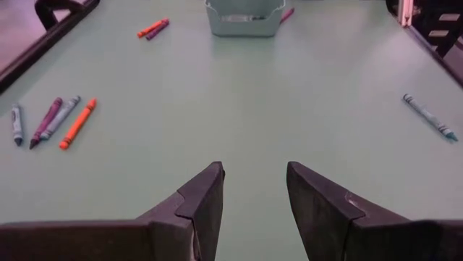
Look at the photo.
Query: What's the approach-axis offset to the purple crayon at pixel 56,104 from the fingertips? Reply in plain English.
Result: 21.6 cm along the approach axis.
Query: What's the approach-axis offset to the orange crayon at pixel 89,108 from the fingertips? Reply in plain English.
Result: 21.3 cm along the approach axis.
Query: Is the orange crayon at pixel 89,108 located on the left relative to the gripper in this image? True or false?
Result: True.
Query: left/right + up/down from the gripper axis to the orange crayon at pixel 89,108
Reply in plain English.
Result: Go 20.8 cm to the left and 2.2 cm down.
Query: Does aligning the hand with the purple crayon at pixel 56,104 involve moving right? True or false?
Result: False.
